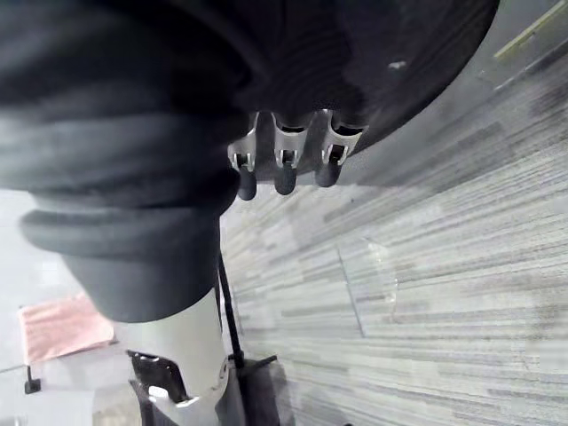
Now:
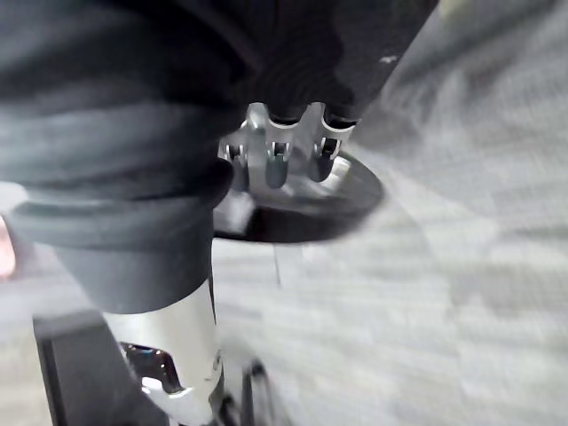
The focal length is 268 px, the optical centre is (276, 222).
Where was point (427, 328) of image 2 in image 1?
[551, 370]
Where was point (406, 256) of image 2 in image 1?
[509, 291]
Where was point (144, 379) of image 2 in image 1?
on the gripper
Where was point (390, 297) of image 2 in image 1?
[499, 339]
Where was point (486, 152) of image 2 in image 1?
out of view
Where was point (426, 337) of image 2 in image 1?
[552, 381]
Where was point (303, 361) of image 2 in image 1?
[403, 418]
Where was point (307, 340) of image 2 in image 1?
[405, 393]
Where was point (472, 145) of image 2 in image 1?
[559, 169]
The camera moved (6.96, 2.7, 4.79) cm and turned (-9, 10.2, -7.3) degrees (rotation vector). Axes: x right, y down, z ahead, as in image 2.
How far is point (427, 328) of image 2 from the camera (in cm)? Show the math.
Match in image 1: (551, 370)
Lens distortion: too large to triangulate
Estimated depth ≈ 58.5 cm
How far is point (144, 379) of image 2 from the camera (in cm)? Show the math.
Match in image 1: it moves with the camera, so can't triangulate
Estimated depth ≈ 10.7 cm
